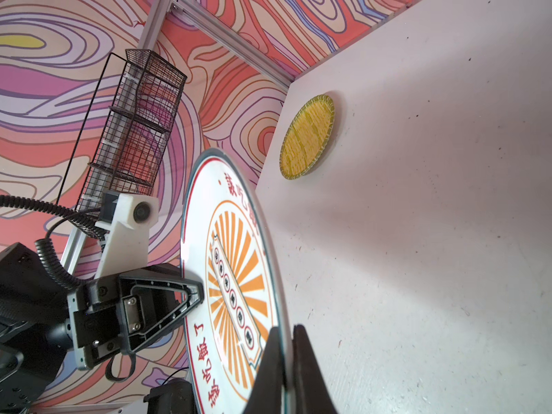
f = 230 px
How far off is point column 521, row 363 from whoever took this picture?
a) 0.087 m
b) 0.303 m
c) 0.162 m
Answer: c)
Estimate depth: point column 421, row 267.
a) 0.241 m
b) 0.455 m
c) 0.067 m
d) 0.127 m
Answer: a)
How far into the scene is point column 444, row 285, counting from the camera?
a) 0.614 m
b) 0.218 m
c) 1.031 m
d) 0.365 m
Answer: b)
please estimate depth for point column 311, row 137
a) 0.494 m
b) 0.954 m
Answer: a)
